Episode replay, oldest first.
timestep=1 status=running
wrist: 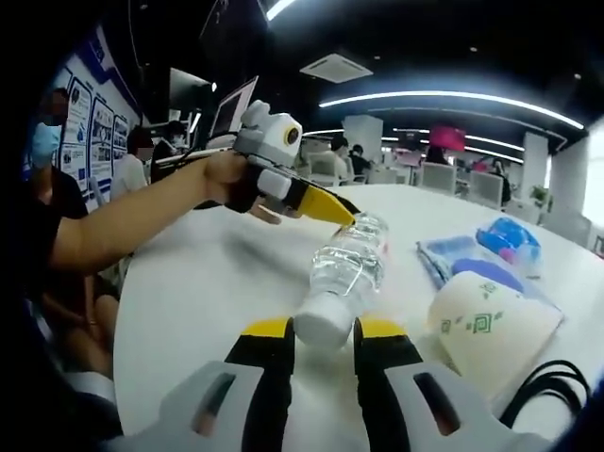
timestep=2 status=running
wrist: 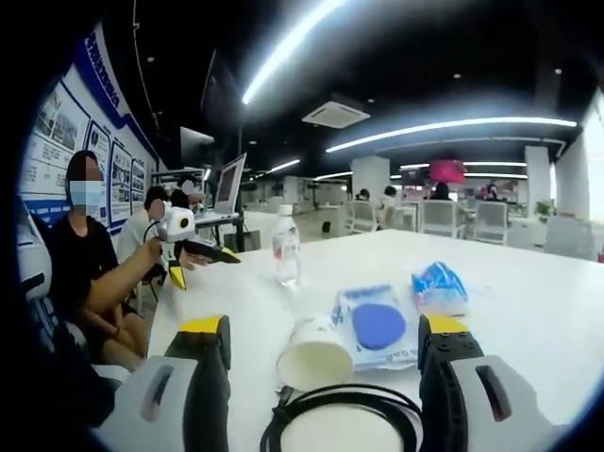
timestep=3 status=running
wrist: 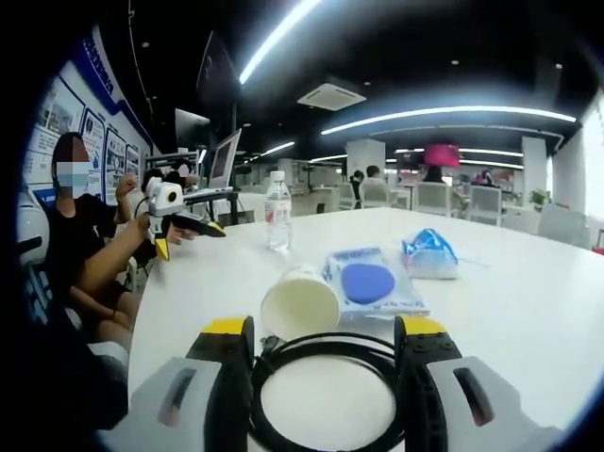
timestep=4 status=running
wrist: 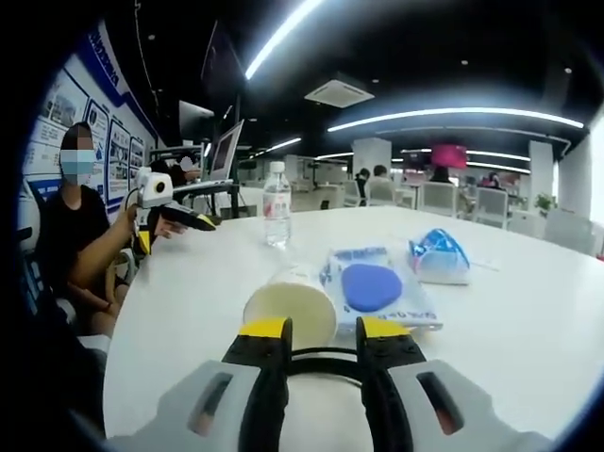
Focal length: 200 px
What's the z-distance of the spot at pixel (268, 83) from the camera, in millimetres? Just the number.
2663
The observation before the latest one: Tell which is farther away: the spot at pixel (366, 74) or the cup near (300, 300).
spot at pixel (366, 74)
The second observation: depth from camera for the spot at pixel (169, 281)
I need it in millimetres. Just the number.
385
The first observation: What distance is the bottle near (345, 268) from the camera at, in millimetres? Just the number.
131
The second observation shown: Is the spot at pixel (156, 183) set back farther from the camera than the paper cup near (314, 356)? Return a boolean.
True
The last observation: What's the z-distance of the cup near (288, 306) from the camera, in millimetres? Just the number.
132
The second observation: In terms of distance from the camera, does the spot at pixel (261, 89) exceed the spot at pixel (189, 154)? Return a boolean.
True
